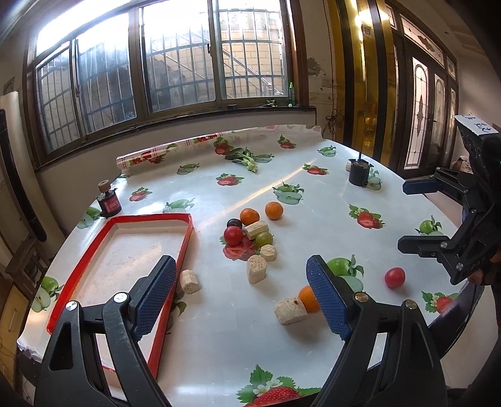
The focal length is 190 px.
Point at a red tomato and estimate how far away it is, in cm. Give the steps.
Pixel: (234, 235)
Edge pixels: (233, 225), (233, 245)
Size in the image = 245 - 225 = 20 px
Real size ≈ 3.3 cm
Distance = focal length * real size / size in the image = 190 * 3.3 / 20 = 31.4 cm
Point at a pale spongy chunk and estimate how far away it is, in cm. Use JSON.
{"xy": [289, 311], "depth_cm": 18.4}
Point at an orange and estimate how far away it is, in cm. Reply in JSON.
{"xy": [307, 296], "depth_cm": 19.8}
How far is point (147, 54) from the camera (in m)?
1.098
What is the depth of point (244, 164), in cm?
63.0
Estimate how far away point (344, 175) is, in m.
0.519
